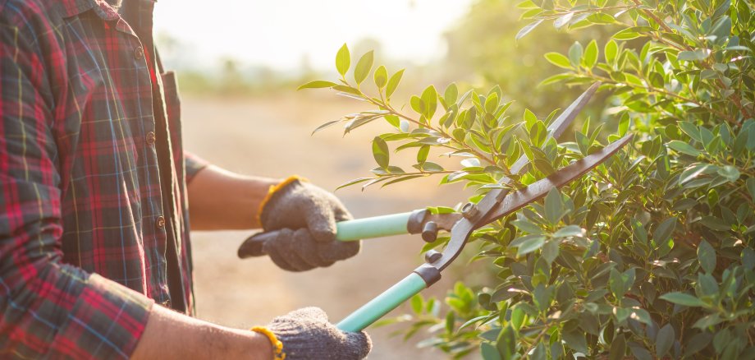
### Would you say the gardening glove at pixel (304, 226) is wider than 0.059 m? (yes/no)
Yes

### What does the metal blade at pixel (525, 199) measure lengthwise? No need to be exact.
I'd put the metal blade at pixel (525, 199) at 0.2 m.

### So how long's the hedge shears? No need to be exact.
It measures roughly 0.4 m.

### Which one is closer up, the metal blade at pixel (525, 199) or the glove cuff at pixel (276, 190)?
The metal blade is in front.

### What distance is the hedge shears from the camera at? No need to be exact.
About 1.2 m from the camera.

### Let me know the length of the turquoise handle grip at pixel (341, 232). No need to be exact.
Around 0.2 m, longest side.

